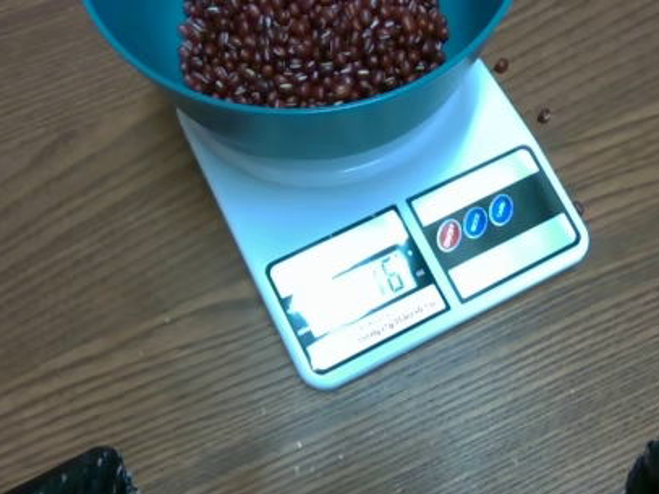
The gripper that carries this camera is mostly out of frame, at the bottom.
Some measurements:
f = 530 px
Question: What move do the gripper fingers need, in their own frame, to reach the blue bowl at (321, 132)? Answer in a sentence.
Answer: To bring the fingertips to the blue bowl, the gripper must move 0.9 inches to the left, 1.6 inches up and 4.7 inches forward.

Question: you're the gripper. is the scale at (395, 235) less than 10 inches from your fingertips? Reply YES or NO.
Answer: YES

